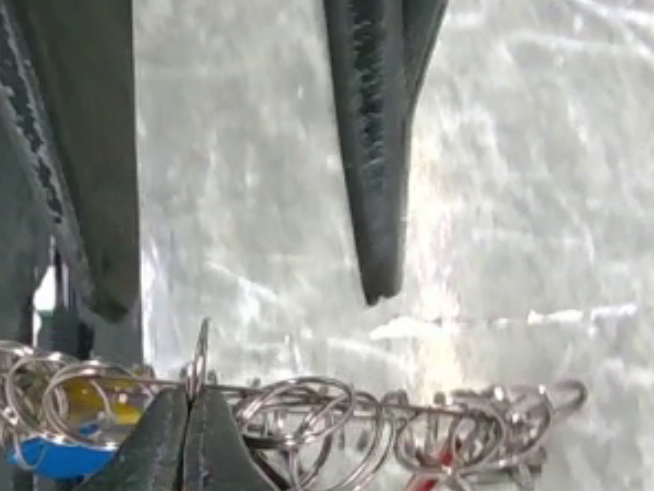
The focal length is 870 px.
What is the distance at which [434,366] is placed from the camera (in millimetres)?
376

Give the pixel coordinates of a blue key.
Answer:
(58, 458)

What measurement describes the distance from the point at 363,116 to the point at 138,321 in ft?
0.956

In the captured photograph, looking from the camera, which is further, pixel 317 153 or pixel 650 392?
pixel 317 153

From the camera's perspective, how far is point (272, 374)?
37.3cm

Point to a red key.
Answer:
[427,485]

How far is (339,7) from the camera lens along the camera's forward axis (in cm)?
10.4

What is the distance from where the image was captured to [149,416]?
125 millimetres

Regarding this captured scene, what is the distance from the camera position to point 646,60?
0.432m

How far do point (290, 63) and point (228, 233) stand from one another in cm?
9.4

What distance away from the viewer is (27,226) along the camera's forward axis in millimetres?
398

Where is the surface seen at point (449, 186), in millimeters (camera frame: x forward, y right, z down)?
(407, 54, -26)

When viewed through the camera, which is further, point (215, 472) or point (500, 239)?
point (500, 239)

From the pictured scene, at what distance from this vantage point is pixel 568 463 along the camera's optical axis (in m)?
0.361

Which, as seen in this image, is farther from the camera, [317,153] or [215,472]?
[317,153]

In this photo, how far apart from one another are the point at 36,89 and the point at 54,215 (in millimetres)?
17

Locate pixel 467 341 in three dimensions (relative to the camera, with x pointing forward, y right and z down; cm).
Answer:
(38.0, 5.9, 4.1)

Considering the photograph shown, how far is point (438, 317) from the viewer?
1.258 ft

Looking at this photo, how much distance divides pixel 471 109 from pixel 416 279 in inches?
3.51
